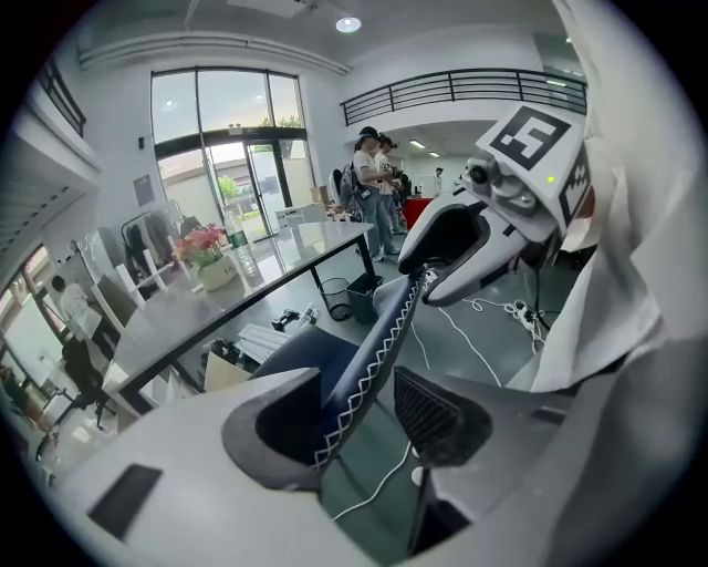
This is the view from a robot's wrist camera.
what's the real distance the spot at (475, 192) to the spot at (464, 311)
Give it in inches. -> 52.8 inches.
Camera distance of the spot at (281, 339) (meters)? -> 1.101 meters.
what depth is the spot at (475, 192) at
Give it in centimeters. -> 13.5 centimeters.
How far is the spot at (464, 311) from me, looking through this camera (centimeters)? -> 120.2 centimeters.
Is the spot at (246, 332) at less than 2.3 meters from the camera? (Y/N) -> Y.
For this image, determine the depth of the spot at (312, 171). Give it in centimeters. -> 394.6 centimeters.
